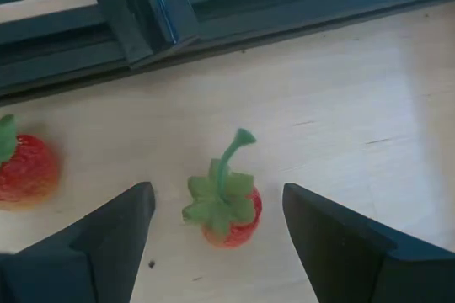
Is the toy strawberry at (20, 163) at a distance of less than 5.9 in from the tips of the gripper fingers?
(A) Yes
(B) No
(A) Yes
